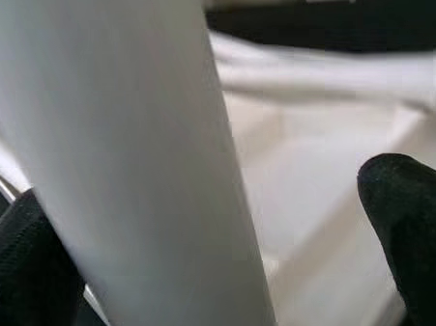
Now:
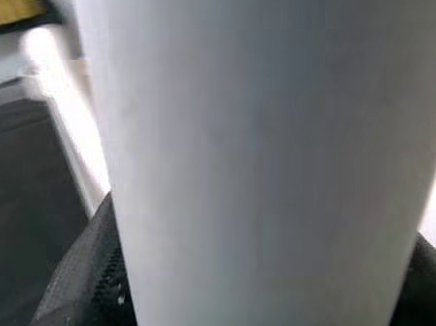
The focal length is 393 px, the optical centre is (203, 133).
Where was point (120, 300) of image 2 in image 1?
on the gripper
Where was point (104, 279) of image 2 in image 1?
on the gripper
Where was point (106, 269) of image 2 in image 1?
on the gripper
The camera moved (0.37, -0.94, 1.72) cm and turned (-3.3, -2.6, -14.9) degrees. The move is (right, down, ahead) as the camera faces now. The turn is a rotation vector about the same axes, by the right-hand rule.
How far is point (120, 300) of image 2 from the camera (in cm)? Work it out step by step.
Same point in image 1: it moves with the camera, so can't triangulate
Depth by eye ~ 6.2 cm
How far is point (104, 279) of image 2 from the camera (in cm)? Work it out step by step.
Same point in image 1: it moves with the camera, so can't triangulate
Depth by eye ~ 6.2 cm
